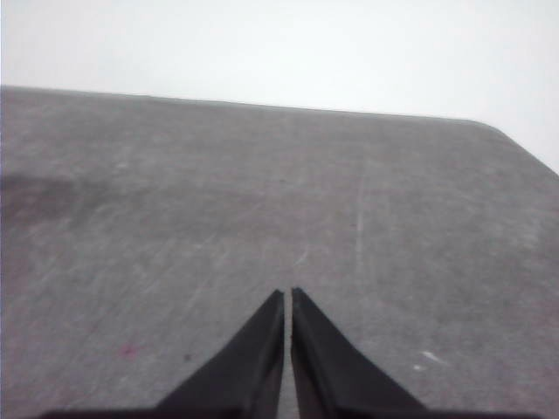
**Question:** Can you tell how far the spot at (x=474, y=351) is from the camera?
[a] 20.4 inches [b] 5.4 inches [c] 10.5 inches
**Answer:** [c] 10.5 inches

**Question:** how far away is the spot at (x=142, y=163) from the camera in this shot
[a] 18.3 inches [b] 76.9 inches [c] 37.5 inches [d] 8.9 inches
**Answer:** [a] 18.3 inches

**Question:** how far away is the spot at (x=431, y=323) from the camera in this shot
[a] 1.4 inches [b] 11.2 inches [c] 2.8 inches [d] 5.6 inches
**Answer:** [b] 11.2 inches

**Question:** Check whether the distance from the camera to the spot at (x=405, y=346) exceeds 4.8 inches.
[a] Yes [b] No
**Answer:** [a] Yes

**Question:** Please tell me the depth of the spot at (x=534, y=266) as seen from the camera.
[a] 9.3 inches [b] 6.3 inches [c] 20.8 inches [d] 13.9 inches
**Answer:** [d] 13.9 inches

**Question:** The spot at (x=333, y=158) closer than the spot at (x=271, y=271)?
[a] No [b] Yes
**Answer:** [a] No

